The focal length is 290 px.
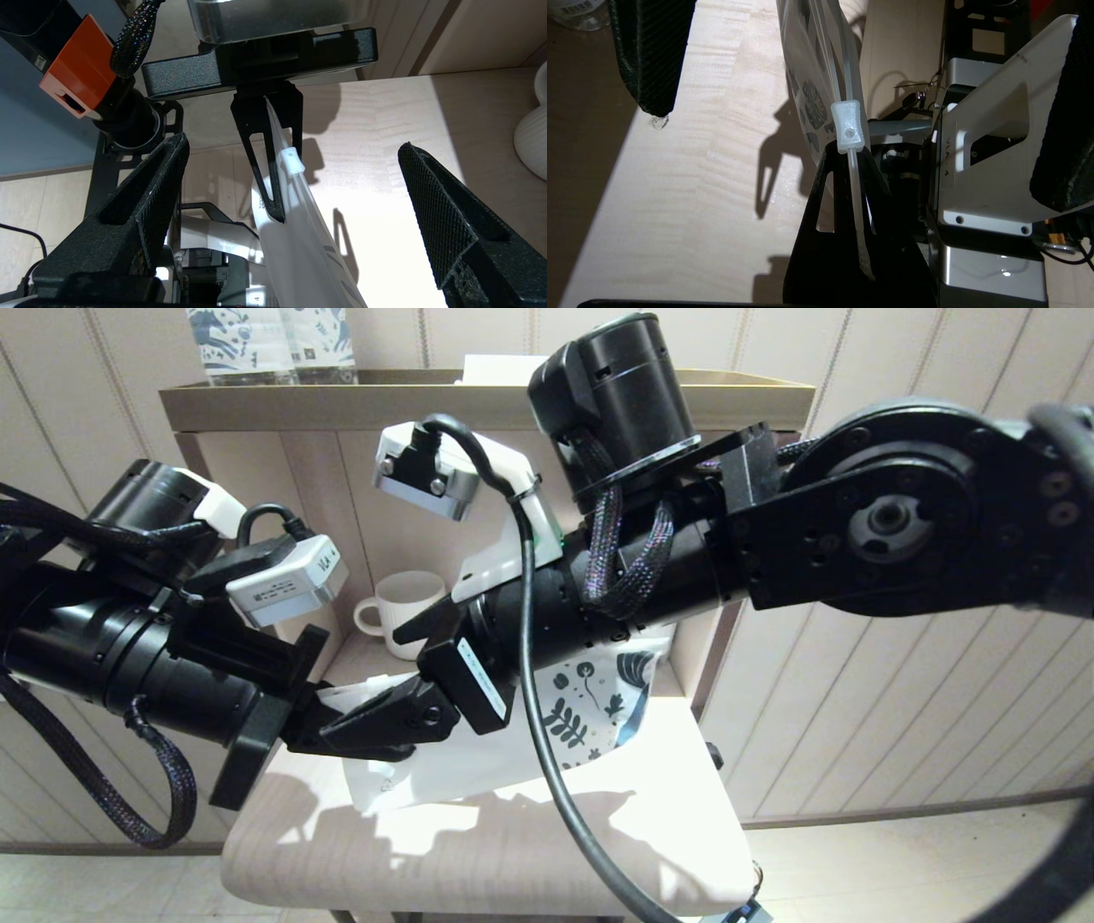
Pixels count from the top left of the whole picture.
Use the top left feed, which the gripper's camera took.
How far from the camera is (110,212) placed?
7.7 centimetres

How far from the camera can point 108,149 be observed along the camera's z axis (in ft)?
1.665

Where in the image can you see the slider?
(291, 163)

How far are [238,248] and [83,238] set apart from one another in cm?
77.2

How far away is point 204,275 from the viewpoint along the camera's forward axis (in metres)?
0.836

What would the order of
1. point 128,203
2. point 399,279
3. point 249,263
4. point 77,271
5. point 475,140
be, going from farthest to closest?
point 249,263 > point 475,140 > point 399,279 > point 128,203 > point 77,271

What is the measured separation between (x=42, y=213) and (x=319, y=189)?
4.343 feet

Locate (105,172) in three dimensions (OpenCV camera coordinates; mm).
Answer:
(-293, 34, 495)

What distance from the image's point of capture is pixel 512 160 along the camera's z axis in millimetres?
313

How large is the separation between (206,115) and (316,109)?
40.06 inches

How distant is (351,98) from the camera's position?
1.183 feet

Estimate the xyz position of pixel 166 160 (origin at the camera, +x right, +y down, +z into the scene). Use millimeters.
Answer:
(-37, 2, 98)

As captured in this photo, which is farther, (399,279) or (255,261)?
(255,261)

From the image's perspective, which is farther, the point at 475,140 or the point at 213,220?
the point at 213,220

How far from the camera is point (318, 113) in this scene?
356 millimetres

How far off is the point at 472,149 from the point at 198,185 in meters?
0.997

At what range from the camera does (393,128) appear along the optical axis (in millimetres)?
339

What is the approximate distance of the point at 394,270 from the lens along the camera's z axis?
28.0 cm
